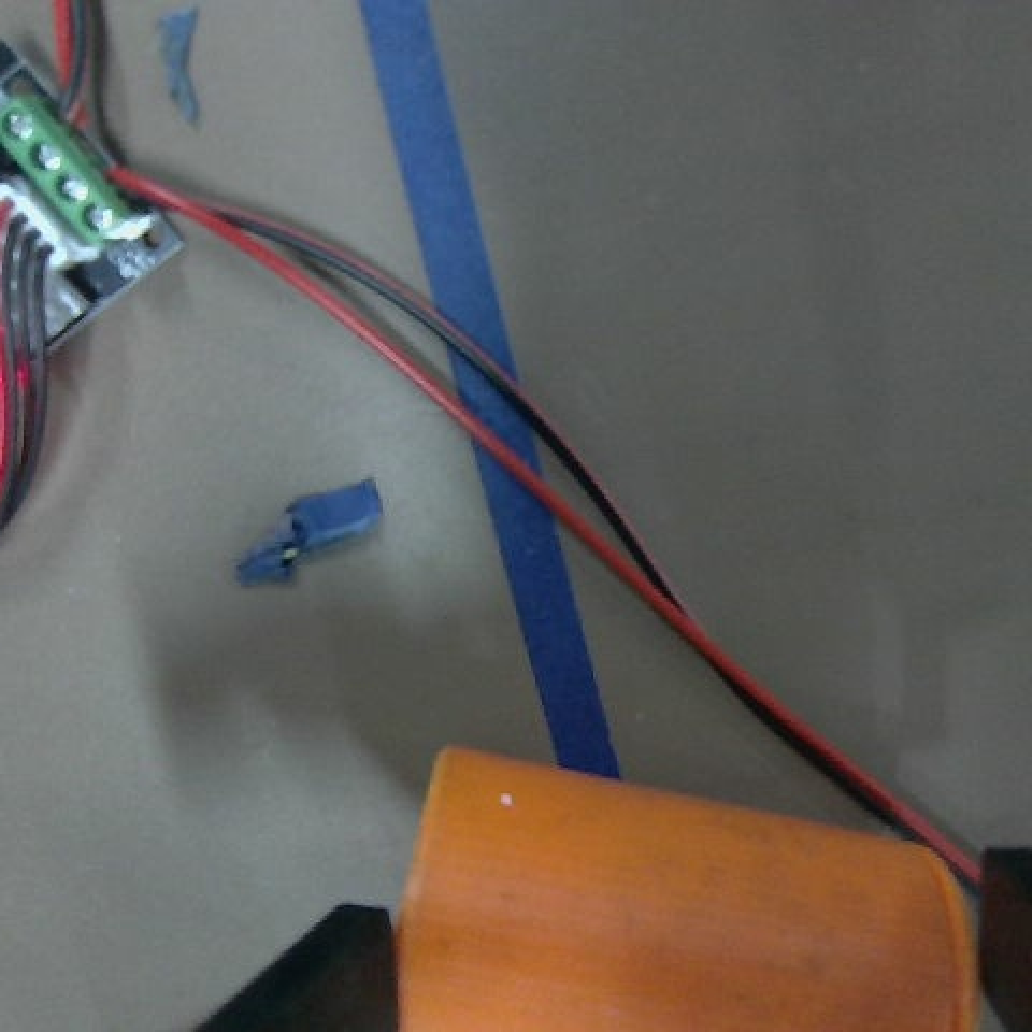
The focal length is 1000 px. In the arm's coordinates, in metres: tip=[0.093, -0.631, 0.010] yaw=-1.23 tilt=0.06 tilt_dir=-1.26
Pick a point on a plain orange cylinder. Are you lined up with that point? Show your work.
Plain orange cylinder: pixel (572, 901)
Spot straight below the gripper: (668, 877)
Error right in the image ≈ -0.016 m
Error up in the image ≈ 0.010 m (measured parallel to the ground, though from here the point appears below the landing spot)
Image right, in the arm's axes = (cos(yaw), sin(yaw)) = (cos(-1.23), sin(-1.23)) = (0.334, -0.942)
Image up, in the arm's axes = (-sin(yaw), cos(yaw)) = (0.942, 0.334)
Move = error right * image right + error up * image up = -0.016 * (0.334, -0.942) + 0.010 * (0.942, 0.334) = (0.004, 0.018) m
Target = tip + move = (0.093, -0.631) + (0.004, 0.018) = (0.097, -0.613) m
Distance to move = sqrt(0.004^2 + 0.018^2) = 0.018 m
Lined up (within 0.02 m)? 0.018 < 0.02, so yes
